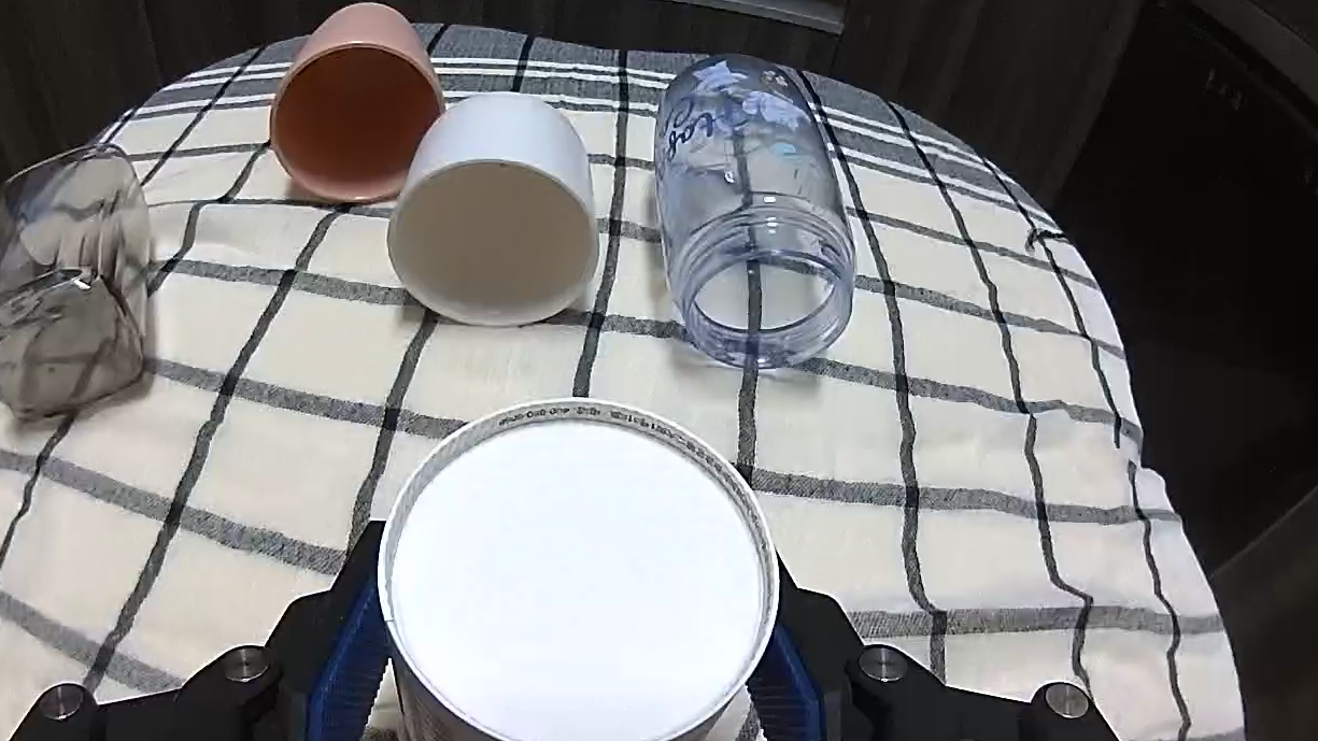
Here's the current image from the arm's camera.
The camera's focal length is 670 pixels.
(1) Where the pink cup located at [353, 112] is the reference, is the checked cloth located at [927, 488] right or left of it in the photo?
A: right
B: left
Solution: A
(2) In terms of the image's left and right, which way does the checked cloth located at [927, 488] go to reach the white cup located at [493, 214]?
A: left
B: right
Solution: A
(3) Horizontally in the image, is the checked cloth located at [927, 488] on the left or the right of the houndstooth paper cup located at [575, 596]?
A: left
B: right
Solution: B
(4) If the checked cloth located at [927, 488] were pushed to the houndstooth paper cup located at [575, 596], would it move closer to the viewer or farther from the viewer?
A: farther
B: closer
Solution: B
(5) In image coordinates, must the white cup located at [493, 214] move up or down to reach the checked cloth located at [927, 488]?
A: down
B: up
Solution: A
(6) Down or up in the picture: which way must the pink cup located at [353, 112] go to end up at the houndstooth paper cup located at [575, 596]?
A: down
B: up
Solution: A
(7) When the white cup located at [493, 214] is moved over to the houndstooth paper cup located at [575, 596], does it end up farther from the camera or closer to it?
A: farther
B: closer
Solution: B
